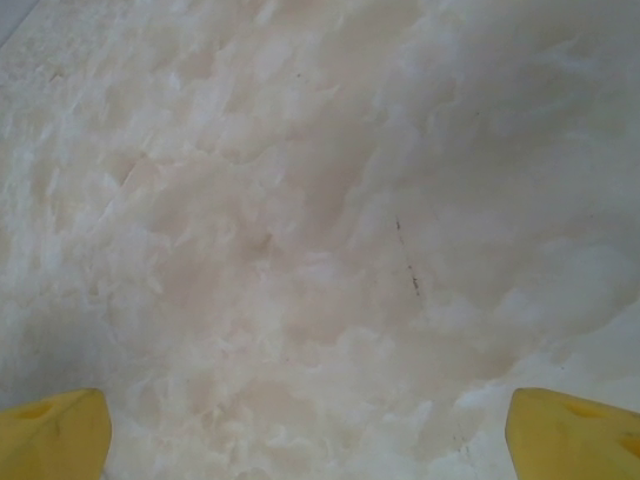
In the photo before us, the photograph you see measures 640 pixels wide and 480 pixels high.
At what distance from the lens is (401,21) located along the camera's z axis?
0.202 m

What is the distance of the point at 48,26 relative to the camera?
1.422 feet

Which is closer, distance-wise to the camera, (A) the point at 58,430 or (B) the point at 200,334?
(A) the point at 58,430

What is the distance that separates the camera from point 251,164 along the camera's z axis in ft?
0.792

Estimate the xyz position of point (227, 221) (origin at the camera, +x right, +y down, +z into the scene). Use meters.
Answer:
(-0.049, -0.010, 0.244)

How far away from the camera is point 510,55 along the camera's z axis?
0.564 ft

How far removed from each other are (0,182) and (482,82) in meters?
0.460

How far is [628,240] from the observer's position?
0.142 m

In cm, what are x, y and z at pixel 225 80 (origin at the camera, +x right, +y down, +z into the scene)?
(-5.5, -9.2, 26.5)

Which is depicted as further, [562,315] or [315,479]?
[315,479]

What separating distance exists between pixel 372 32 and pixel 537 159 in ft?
0.320

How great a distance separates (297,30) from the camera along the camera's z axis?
237mm

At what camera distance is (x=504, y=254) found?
0.162m

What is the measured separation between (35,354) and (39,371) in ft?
0.046

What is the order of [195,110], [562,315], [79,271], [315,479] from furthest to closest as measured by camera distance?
1. [79,271]
2. [195,110]
3. [315,479]
4. [562,315]

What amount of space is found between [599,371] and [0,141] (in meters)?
0.539

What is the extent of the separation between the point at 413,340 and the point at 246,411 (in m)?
0.092

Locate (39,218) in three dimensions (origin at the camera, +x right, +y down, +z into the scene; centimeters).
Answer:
(-23.5, -1.8, 37.7)

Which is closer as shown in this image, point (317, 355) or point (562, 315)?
point (562, 315)

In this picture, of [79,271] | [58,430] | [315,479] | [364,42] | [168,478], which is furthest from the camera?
[79,271]

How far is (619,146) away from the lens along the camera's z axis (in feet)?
0.483

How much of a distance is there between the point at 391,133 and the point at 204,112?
128 millimetres

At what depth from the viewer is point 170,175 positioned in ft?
0.921
